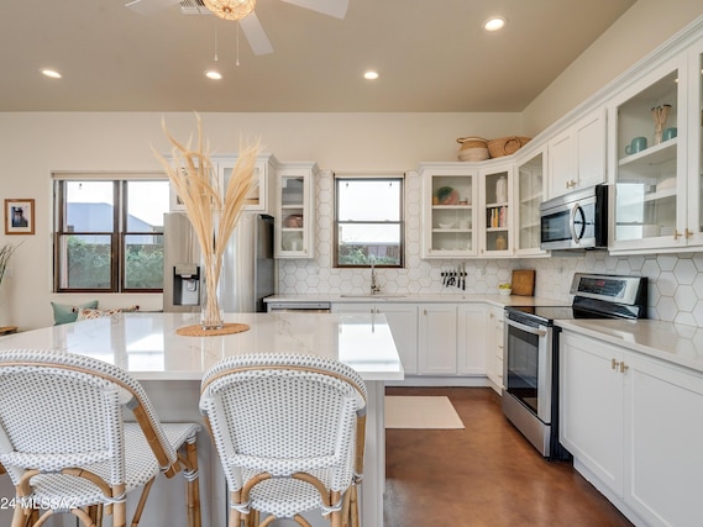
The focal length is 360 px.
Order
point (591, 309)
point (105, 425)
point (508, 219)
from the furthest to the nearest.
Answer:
1. point (508, 219)
2. point (591, 309)
3. point (105, 425)

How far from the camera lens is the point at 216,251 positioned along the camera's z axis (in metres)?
1.60

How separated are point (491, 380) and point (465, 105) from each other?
2.76 meters

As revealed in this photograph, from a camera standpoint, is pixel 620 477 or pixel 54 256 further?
pixel 54 256

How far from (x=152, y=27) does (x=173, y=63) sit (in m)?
0.47

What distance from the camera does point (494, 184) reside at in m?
3.56

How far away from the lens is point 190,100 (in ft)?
12.2

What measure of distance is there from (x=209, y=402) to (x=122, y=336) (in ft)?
3.19

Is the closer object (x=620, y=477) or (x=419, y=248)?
(x=620, y=477)

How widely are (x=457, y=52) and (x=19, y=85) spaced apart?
3.94 metres

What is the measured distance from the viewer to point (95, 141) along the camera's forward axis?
4.05 m

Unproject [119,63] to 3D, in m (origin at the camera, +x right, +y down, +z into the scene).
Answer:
(-1.89, -1.64, 3.04)

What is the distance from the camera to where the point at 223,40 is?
268 cm

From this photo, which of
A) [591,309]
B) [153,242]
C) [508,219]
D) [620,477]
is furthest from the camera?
[153,242]

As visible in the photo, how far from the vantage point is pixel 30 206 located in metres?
4.05

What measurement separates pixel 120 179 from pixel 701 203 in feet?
15.8

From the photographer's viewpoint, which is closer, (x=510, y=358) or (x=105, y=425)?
(x=105, y=425)

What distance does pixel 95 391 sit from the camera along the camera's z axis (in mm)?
890

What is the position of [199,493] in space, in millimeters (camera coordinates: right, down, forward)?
(-553, 841, 1345)

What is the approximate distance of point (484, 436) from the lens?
8.19 feet

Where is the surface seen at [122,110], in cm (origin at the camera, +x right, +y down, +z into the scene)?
(-245, -165, 399)

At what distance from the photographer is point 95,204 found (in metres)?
4.12

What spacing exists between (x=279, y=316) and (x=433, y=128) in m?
2.84
